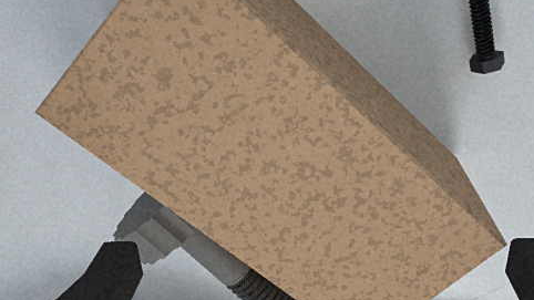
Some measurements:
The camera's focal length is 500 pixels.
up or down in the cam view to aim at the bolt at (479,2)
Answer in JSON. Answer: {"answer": "up"}
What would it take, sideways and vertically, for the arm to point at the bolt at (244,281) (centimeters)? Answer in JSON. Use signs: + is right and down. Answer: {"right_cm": -3, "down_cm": 3}
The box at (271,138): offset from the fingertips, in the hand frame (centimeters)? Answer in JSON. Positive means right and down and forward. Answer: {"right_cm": -1, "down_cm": -4, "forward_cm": 0}
